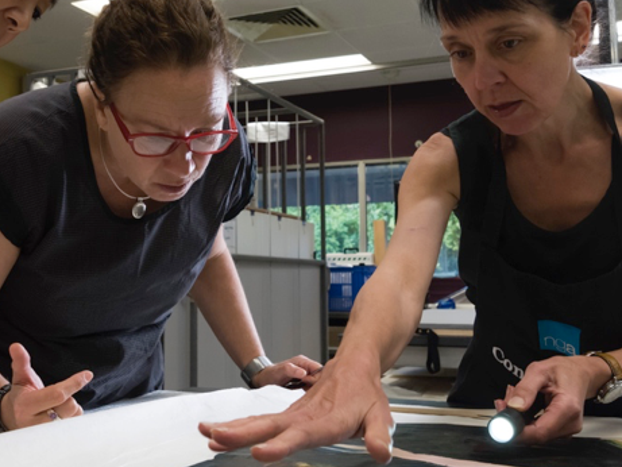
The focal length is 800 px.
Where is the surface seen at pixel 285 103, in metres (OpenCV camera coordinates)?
(-0.16, -0.83, 5.03)

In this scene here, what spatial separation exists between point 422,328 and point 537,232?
2513mm

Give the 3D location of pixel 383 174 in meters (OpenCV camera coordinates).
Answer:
(0.71, -0.59, 8.04)

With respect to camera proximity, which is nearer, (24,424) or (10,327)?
(24,424)

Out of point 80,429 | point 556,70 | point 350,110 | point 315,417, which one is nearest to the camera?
point 315,417

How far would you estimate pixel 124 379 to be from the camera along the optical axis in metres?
1.28

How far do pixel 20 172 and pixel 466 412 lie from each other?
0.75 meters

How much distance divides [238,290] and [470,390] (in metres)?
0.46

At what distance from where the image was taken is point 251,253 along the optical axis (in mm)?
4215

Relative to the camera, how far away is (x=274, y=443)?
0.71 meters

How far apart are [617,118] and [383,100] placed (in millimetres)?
6792

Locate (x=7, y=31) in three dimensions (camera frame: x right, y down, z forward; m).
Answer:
(-0.40, -0.27, 1.02)

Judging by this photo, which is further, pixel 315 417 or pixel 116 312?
pixel 116 312

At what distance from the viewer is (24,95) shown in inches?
48.3

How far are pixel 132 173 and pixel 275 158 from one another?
5719mm

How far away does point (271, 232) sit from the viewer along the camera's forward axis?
4520mm

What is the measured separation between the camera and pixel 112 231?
1199 mm

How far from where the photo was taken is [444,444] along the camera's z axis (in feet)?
3.34

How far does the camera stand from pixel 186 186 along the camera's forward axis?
48.1 inches

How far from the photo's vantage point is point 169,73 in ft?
3.67

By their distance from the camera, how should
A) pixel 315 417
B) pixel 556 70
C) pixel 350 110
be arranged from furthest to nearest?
1. pixel 350 110
2. pixel 556 70
3. pixel 315 417

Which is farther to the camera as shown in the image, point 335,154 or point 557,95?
point 335,154

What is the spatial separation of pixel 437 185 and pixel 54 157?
1.94ft
